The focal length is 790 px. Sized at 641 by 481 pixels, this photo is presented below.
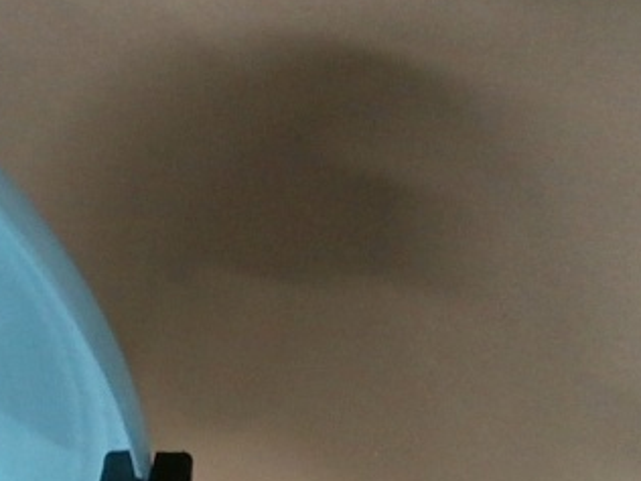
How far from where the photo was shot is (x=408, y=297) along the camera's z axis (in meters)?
0.236

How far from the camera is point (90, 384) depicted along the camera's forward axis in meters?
0.163

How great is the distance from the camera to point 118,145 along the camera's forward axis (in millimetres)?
245

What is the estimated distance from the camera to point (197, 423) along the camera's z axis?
0.286 m

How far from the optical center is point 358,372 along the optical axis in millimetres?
253

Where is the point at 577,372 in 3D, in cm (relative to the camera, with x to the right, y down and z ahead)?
(6.9, 3.6, 22.9)

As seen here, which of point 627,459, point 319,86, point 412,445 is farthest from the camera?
point 412,445

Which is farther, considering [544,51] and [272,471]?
[272,471]

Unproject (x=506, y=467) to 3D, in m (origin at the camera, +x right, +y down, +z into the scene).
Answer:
(0.055, 0.068, 0.251)

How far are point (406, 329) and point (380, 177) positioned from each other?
4.9cm

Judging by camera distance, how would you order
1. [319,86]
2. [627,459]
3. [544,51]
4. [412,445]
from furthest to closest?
[412,445] → [627,459] → [319,86] → [544,51]

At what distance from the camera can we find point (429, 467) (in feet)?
0.855

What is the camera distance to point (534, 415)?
0.240 meters

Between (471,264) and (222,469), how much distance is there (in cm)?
12.9

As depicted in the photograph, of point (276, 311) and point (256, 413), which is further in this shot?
point (256, 413)

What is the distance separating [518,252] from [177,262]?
10.6 cm

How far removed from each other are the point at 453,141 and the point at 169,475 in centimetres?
11.4

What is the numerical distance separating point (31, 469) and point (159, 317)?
9.6 cm

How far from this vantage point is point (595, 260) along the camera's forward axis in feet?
0.701

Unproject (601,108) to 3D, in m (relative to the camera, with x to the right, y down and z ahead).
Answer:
(0.066, -0.032, 0.196)

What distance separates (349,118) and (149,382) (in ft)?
0.428

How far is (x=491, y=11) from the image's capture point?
0.193m

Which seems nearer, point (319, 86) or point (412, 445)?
point (319, 86)
